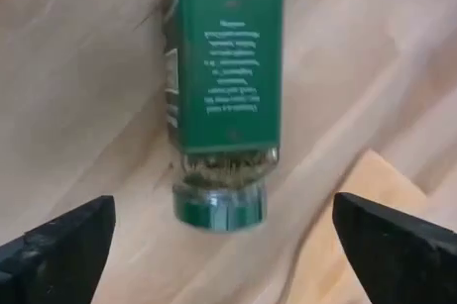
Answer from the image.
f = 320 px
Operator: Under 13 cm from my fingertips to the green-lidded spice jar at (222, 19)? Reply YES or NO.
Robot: YES
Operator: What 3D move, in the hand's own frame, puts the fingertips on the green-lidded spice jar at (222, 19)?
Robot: 0.1 cm to the right / 6.1 cm up / 2.7 cm forward
